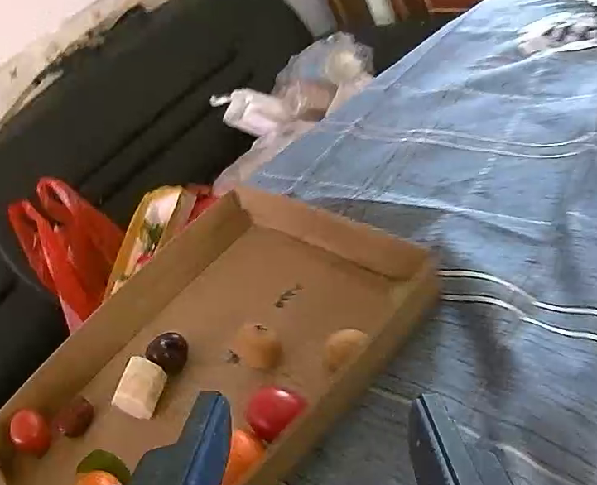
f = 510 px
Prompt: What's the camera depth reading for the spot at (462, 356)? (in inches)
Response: 10

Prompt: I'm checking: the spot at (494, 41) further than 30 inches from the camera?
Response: no

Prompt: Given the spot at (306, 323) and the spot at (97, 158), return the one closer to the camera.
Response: spot at (306, 323)

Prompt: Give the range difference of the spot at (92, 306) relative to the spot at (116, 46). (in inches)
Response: -8

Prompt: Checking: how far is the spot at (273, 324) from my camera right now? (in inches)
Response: 13

